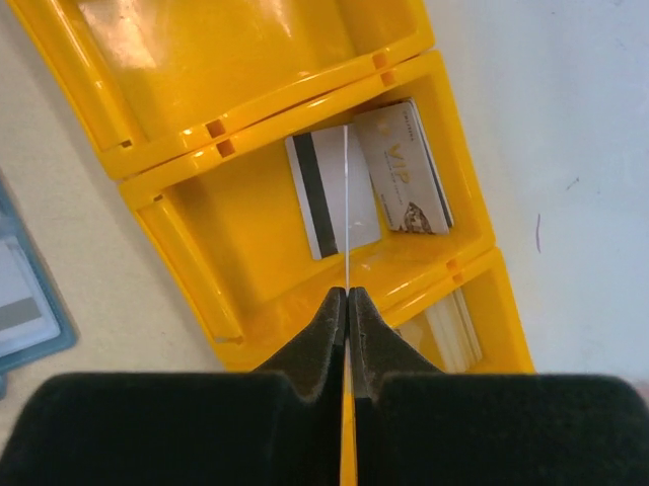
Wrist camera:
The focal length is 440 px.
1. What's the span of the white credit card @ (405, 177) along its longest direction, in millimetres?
About 85 mm.
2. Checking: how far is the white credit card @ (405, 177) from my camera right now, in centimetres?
About 28.3 cm.
